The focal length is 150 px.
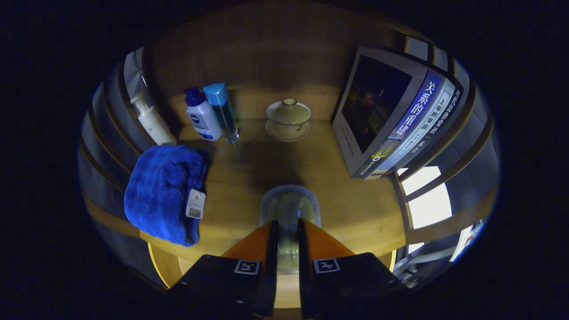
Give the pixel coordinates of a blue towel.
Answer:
[162,193]

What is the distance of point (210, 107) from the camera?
221 millimetres

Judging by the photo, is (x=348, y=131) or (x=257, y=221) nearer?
(x=257, y=221)

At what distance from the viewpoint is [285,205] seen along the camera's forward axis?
0.505 feet

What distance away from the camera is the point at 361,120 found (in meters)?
0.21

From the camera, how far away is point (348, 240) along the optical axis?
0.19 metres

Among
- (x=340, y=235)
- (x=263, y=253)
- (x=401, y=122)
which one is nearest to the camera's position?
(x=263, y=253)

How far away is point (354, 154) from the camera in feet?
0.79

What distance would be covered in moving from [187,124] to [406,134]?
49.0 centimetres

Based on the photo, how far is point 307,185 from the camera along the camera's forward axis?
0.25 meters

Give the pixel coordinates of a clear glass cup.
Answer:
(290, 209)

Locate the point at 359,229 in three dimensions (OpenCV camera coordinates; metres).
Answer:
(0.119, 0.122, 0.201)

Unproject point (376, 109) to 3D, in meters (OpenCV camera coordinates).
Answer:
(0.125, -0.092, 0.163)

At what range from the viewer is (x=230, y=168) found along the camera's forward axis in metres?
0.26

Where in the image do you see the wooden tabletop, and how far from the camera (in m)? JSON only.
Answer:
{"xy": [355, 209], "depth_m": 0.222}

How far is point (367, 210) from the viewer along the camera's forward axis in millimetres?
220

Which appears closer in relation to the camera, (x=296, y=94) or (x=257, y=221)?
(x=257, y=221)

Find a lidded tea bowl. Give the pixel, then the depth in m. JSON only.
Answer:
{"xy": [288, 119], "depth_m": 0.249}

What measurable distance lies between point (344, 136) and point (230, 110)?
0.23 m

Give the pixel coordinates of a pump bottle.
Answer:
(151, 120)

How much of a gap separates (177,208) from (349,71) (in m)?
0.41

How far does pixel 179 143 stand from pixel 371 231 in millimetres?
475
